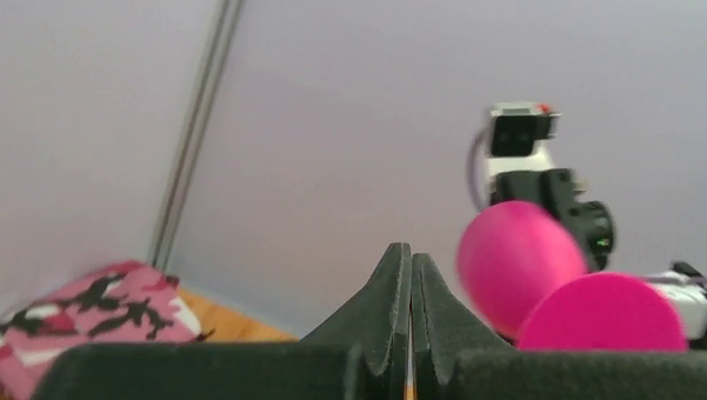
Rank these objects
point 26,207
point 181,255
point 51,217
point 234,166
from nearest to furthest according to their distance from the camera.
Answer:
point 26,207, point 51,217, point 234,166, point 181,255

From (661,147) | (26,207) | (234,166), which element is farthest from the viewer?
(234,166)

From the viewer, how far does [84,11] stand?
1.912 ft

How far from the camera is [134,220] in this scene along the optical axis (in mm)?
893

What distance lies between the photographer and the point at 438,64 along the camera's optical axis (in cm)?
81.9

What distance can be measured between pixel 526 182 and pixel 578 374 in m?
0.374

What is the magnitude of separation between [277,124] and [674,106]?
0.665m

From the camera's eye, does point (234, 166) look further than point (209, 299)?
No

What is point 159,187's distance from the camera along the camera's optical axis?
0.930 m

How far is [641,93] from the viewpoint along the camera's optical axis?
76.7cm

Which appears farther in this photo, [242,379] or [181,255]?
[181,255]

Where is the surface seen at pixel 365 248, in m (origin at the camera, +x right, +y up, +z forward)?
(0.024, -0.090, 0.946)

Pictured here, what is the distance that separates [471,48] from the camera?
31.52 inches

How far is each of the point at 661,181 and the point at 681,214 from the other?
7.1 cm

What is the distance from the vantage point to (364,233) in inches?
36.90

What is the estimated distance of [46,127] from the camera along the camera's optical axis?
603 mm

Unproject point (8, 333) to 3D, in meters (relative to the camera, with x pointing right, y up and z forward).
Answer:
(-0.399, -0.155, 0.638)

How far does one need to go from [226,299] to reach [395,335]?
3.291ft

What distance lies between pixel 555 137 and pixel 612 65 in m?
0.142

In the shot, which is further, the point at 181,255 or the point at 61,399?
the point at 181,255

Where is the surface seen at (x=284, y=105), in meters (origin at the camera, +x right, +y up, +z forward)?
(-0.117, 0.163, 0.892)

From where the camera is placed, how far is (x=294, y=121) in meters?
0.897

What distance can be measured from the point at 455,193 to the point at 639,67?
361 mm
